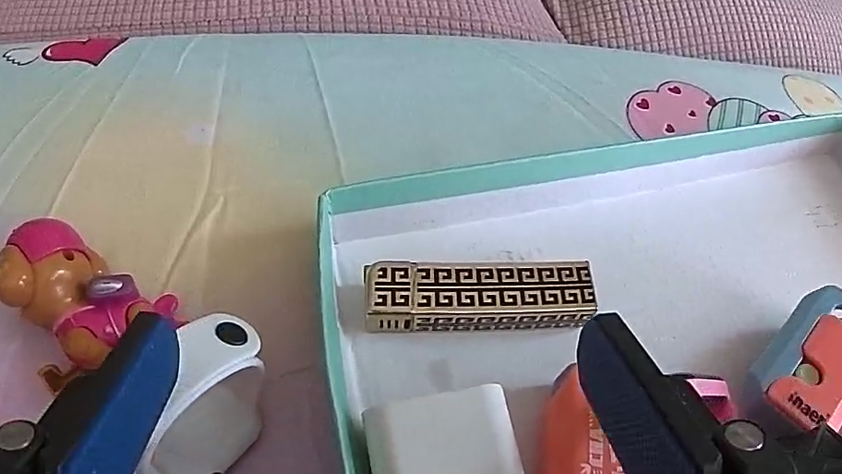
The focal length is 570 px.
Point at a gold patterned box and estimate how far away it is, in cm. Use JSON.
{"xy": [478, 297], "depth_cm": 18.3}
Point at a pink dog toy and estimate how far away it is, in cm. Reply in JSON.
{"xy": [71, 297], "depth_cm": 17.2}
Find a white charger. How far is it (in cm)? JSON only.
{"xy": [449, 465], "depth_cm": 13.7}
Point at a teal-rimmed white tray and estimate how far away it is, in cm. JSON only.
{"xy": [561, 171], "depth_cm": 21.1}
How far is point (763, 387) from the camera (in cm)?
14.5
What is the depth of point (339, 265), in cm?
20.5
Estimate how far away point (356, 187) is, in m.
0.194
